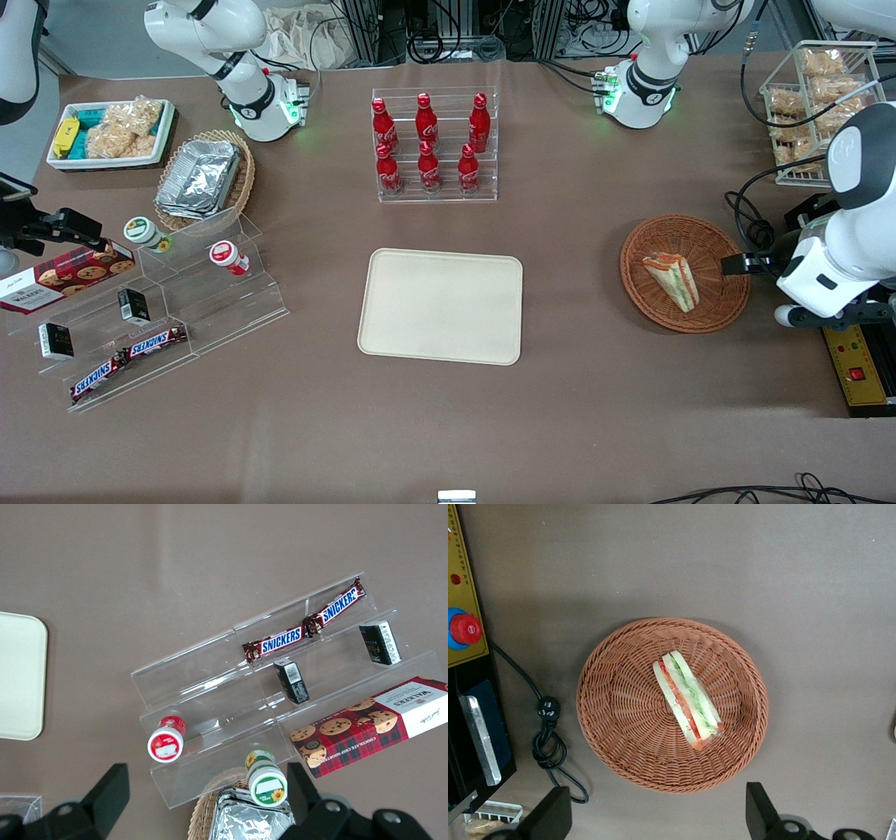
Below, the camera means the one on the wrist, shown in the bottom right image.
Tell me the distance between the round reddish-brown basket at pixel x=619, y=729 and the sandwich at pixel x=687, y=698. No need to be exact.
roughly 0.17 meters
Could you tell me the width of the round reddish-brown basket at pixel x=619, y=729? No need to be exact.
roughly 0.29 meters
